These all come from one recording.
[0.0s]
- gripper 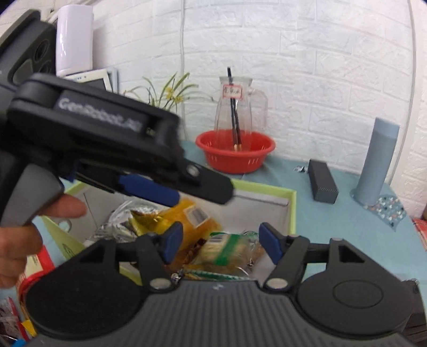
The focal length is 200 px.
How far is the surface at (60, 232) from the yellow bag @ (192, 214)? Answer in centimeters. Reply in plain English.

approx 15.2 centimeters

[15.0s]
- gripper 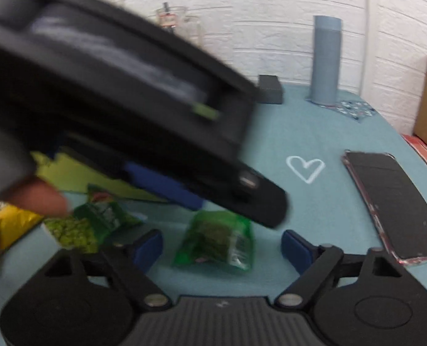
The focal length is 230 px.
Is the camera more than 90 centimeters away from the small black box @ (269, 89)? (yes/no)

No.

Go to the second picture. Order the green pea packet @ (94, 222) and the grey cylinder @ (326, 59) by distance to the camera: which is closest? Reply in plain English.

The green pea packet, I think.

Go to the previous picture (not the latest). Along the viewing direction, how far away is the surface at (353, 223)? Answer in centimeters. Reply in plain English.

Its depth is about 29.1 centimeters.

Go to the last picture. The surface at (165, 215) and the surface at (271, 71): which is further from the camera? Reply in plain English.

The surface at (271, 71) is further away.

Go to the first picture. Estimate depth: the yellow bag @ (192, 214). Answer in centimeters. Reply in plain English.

It's roughly 22.7 centimeters from the lens.

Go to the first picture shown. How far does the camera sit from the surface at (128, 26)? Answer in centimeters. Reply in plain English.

51.7 centimeters or so.

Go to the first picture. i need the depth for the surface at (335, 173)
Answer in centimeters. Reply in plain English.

The surface at (335, 173) sits about 47.1 centimeters away.

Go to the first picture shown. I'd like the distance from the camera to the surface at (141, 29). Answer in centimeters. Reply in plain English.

It's 50.9 centimeters away.

